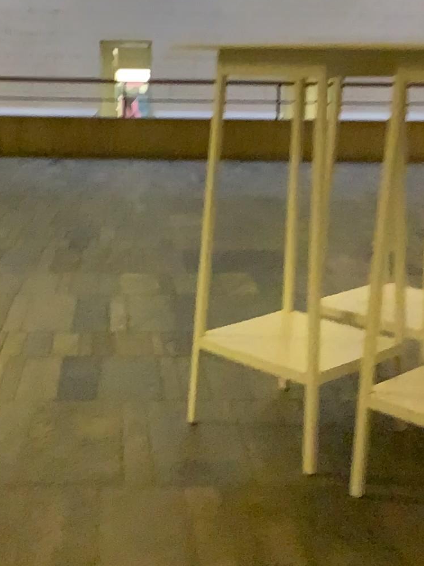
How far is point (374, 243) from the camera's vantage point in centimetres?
236

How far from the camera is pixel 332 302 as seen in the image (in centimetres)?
303

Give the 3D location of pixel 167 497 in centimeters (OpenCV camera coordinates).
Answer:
(-12, 56, 243)

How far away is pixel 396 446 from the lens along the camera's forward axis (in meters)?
2.77

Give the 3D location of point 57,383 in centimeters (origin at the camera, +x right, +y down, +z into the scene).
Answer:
(-55, 35, 320)

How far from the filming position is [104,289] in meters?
4.40

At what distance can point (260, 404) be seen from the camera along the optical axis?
10.1 ft

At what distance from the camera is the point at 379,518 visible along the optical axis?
2365 mm

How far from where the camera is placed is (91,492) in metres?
2.43

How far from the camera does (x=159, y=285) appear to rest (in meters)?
4.50

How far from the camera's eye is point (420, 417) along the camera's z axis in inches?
91.5
